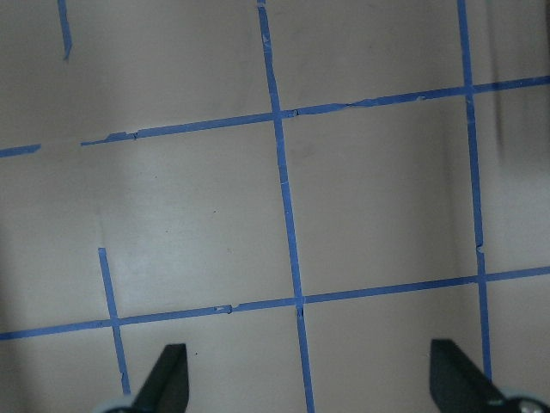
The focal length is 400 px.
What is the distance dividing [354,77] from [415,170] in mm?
139

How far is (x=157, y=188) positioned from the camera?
0.51 meters

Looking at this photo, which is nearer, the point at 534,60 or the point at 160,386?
the point at 160,386

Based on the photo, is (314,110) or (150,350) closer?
(314,110)

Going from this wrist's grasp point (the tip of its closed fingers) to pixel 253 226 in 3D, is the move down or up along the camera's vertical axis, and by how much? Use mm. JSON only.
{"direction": "up", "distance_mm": 32}

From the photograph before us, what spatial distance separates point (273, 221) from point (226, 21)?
254 millimetres

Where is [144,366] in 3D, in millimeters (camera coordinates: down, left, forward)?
(216, 179, 542)

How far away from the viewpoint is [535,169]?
502 millimetres

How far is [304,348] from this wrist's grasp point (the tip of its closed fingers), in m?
0.40

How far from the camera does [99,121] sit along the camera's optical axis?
504mm

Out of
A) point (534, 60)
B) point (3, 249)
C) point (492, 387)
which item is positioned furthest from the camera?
point (3, 249)

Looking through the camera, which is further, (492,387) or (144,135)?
(144,135)

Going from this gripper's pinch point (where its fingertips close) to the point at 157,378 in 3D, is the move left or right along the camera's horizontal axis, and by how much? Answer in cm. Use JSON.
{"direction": "left", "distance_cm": 4.7}

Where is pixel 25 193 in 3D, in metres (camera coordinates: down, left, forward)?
(-0.017, 0.325, 0.516)

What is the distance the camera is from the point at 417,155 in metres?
0.50

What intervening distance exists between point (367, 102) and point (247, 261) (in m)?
0.25

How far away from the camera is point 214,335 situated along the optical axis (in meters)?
0.54

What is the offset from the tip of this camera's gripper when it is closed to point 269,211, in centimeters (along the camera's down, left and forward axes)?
(-5.2, 2.1, 35.4)

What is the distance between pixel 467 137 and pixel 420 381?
0.33m

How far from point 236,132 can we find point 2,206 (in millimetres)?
321

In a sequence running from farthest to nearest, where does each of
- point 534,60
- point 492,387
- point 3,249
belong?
point 3,249, point 534,60, point 492,387

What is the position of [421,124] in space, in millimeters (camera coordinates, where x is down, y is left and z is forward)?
(-102, -180, 498)

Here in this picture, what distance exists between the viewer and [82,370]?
54.4 centimetres

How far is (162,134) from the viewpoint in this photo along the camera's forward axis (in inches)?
19.87

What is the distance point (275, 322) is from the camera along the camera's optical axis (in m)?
0.53

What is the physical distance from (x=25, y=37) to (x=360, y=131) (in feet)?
1.42

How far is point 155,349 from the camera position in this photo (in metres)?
0.54
